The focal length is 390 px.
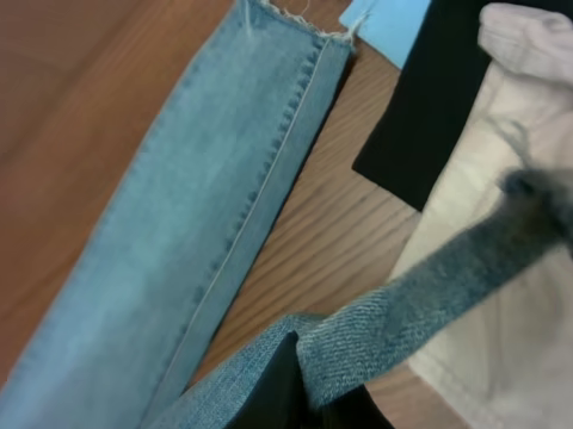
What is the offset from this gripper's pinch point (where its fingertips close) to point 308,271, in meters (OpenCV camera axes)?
(0.012, 0.008, 0.198)

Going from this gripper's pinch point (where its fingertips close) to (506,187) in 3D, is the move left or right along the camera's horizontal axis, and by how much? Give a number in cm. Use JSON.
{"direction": "right", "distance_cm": 12.2}

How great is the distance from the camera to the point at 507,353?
22.4 centimetres

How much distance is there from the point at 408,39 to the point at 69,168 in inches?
14.15

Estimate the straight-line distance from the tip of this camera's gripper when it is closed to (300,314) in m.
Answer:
0.163

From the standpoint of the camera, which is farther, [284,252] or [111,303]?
[111,303]

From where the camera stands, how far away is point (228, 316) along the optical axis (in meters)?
0.325

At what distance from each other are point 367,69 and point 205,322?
0.793ft

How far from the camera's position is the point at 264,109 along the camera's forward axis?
313mm

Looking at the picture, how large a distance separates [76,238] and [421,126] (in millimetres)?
356

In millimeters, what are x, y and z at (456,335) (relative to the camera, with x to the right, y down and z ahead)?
(109, 77, 240)

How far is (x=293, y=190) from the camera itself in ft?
0.986

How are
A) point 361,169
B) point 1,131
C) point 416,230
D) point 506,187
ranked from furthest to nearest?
point 1,131 > point 361,169 > point 416,230 > point 506,187

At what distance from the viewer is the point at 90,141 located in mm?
407

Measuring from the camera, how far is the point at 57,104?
43.2 cm

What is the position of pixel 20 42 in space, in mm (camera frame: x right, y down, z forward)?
(-239, -156, 360)

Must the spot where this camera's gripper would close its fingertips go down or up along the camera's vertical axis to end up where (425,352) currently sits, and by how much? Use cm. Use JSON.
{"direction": "down", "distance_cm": 5.7}

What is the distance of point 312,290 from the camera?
0.291 m

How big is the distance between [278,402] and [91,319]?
399 mm

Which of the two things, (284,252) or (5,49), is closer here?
(284,252)

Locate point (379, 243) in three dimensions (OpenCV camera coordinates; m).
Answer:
(0.065, 0.020, 0.269)

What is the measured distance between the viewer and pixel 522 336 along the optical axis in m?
0.220

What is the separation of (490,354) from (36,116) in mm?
497

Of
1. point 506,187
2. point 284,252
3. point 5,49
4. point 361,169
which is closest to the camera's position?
point 506,187

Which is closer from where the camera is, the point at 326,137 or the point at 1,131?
the point at 326,137

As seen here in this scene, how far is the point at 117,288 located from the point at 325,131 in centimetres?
25.4

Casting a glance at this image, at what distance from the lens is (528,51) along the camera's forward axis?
18.3 centimetres
